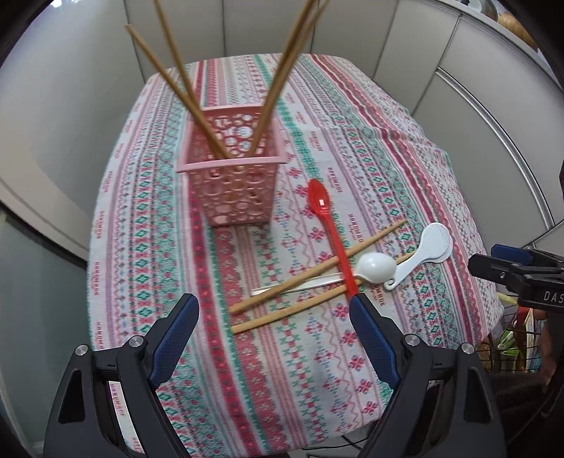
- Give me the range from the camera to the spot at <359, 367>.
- I'd say 17.8 cm.
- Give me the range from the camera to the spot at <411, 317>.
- I'd say 20.2 cm.
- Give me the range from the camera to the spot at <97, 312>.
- I'd say 17.3 cm.
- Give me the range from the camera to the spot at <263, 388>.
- I'd say 16.6 cm.
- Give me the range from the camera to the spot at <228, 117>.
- I'd say 17.3 cm.
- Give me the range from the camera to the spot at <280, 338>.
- I'd say 18.8 cm.
